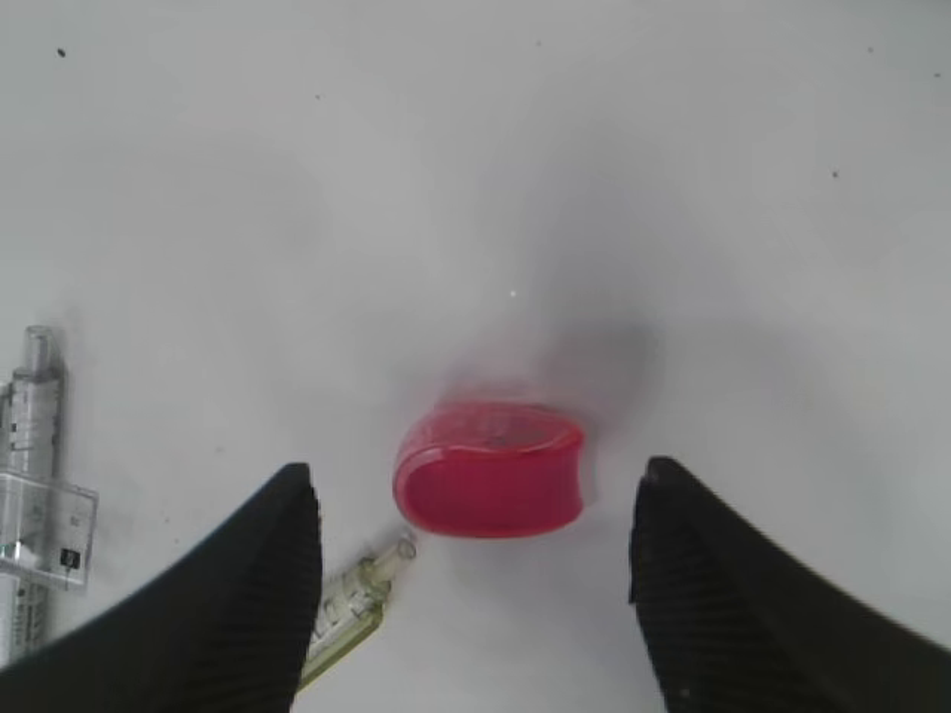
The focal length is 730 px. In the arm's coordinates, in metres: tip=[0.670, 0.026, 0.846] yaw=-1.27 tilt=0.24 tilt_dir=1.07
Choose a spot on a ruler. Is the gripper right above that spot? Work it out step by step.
Ruler: pixel (39, 528)
Spot straight below the gripper: (506, 375)
Offset right in the image ≈ -0.118 m
Offset up in the image ≈ -0.042 m
Image right, in the arm's axes = (cos(yaw), sin(yaw)) = (cos(-1.27), sin(-1.27)) = (0.296, -0.955)
Image up, in the arm's axes = (-sin(yaw), cos(yaw)) = (0.955, 0.296)
Move = offset right · image right + offset up · image up = -0.118 · (0.296, -0.955) + (-0.042) · (0.955, 0.296) = (-0.075, 0.100) m
New position = tip + move = (0.670, 0.026) + (-0.075, 0.100) = (0.595, 0.126) m
Distance to move = √((-0.075)² + 0.100²) = 0.125 m
Lined up (within 0.02 m)? 0.125 ≥ 0.02, so no
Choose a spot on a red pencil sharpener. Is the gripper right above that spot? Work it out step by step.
Red pencil sharpener: pixel (491, 473)
Spot straight below the gripper: (506, 375)
Offset right in the image ≈ 0.000 m
Offset up in the image ≈ -0.009 m
Image right, in the arm's axes = (cos(yaw), sin(yaw)) = (cos(-1.27), sin(-1.27)) = (0.296, -0.955)
Image up, in the arm's axes = (-sin(yaw), cos(yaw)) = (0.955, 0.296)
Move = offset right · image right + offset up · image up = 0.000 · (0.296, -0.955) + (-0.009) · (0.955, 0.296) = (-0.009, -0.003) m
New position = tip + move = (0.670, 0.026) + (-0.009, -0.003) = (0.661, 0.023) m
Distance to move = √((-0.009)² + (-0.003)²) = 0.009 m
Lined up (within 0.02 m)? 0.009 < 0.02, so yes
